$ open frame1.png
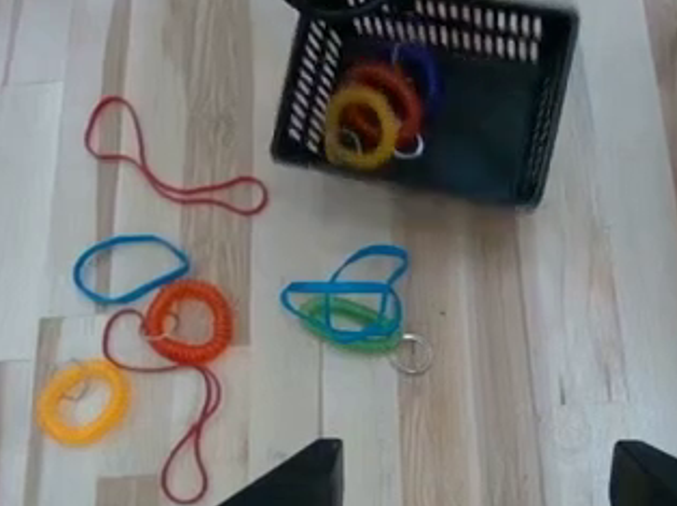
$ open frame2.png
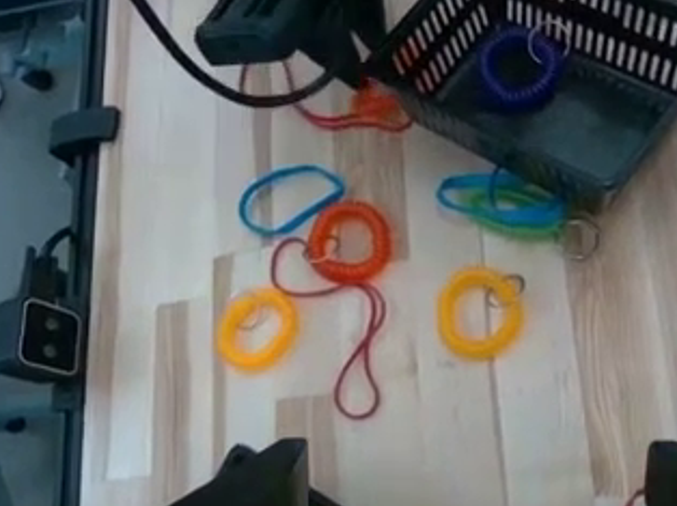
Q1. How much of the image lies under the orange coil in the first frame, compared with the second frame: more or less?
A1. less

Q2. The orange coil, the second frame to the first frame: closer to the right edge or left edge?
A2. left edge

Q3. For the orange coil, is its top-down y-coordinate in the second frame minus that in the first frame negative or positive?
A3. negative

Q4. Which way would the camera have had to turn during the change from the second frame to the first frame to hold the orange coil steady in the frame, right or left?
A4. left

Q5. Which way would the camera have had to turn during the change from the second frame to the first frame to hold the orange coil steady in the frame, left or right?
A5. left

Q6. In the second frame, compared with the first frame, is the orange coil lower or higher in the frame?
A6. higher

